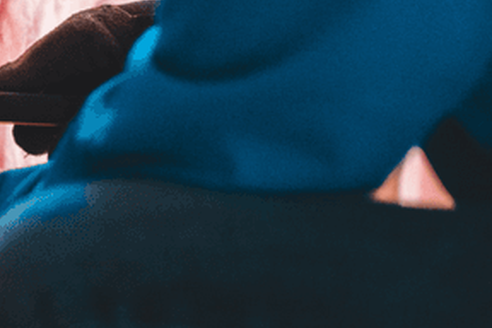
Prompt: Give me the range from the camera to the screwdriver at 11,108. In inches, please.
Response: 40in

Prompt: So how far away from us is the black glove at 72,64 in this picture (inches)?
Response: 39in

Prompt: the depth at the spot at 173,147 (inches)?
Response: 30in

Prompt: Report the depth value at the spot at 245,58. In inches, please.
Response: 29in

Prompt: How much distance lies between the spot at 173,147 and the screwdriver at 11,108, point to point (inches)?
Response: 10in

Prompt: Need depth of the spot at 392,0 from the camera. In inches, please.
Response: 28in

